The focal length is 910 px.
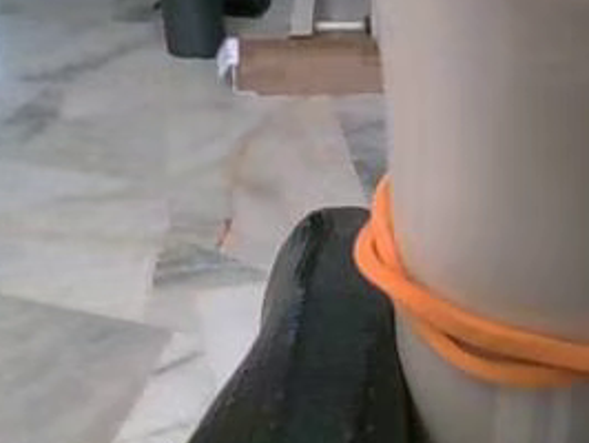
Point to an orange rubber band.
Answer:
(534, 344)

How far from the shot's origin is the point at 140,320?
1252 mm

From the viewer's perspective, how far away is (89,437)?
1.09 metres

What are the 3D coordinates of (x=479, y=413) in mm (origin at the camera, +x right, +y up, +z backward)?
(13, -14, -65)

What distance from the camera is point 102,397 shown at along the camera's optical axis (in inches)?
45.04

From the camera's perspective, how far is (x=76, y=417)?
112.1cm

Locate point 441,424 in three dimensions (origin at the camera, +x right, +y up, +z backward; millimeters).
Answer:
(11, -15, -68)

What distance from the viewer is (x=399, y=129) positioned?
59 mm

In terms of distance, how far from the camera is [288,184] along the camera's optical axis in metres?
1.50

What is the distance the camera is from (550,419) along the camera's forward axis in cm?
6.4

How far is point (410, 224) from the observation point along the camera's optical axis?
2.35 inches

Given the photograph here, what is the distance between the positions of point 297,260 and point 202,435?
21 millimetres

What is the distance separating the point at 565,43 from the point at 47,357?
120.7cm

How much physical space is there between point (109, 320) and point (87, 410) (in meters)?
0.16
